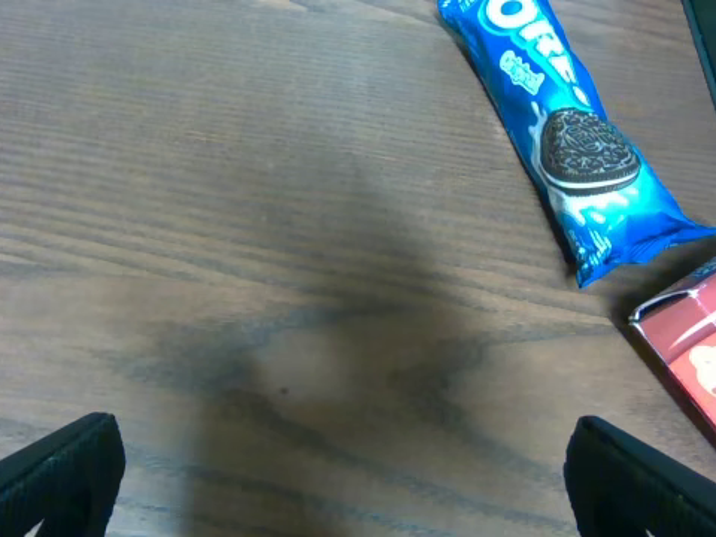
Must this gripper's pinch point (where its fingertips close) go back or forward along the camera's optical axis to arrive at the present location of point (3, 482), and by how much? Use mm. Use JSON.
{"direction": "back", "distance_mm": 31}

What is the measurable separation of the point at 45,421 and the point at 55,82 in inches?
6.83

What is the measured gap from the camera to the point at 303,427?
0.615 ft

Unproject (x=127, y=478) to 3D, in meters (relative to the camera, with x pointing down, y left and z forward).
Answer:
(0.077, 0.085, 0.174)

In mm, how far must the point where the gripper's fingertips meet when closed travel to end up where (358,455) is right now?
98

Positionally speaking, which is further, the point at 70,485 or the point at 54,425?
the point at 54,425

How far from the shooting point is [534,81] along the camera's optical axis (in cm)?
22.7

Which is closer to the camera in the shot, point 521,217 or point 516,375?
point 516,375

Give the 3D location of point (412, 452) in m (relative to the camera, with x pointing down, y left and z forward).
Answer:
(0.071, -0.021, 0.187)

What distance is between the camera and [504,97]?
0.807 ft

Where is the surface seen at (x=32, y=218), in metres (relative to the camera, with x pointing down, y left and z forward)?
(-0.023, 0.148, 0.213)

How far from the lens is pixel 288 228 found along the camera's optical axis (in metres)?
0.223

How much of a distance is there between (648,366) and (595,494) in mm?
150

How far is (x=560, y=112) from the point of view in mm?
215

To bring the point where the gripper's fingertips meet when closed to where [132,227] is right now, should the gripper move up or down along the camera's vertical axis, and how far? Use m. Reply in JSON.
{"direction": "up", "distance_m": 0.052}

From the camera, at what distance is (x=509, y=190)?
24.3 centimetres

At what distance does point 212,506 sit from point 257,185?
0.139m

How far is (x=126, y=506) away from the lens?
170 mm

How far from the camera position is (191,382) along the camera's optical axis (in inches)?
7.50

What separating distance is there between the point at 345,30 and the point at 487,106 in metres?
0.093

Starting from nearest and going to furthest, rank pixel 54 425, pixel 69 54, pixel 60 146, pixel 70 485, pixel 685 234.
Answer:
pixel 70 485 < pixel 54 425 < pixel 685 234 < pixel 60 146 < pixel 69 54

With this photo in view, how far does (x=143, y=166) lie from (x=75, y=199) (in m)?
0.034

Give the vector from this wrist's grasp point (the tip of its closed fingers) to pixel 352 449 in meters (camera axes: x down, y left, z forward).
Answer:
(0.036, -0.002, 0.091)

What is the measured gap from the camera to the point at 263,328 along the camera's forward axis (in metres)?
0.202

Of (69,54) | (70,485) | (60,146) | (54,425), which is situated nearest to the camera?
(70,485)

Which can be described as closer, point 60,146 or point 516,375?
point 516,375

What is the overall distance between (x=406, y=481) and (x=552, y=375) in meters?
0.076
